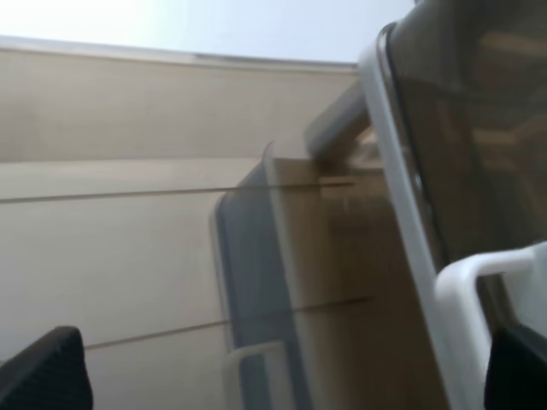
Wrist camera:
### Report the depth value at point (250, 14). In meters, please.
0.389 meters

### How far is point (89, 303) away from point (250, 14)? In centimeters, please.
25.3 centimeters

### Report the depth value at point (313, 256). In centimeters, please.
27.0 centimeters

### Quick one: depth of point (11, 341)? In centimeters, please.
21.1 centimeters

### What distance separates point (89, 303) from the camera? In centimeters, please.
22.9 centimeters

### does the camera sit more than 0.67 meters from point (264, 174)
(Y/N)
N

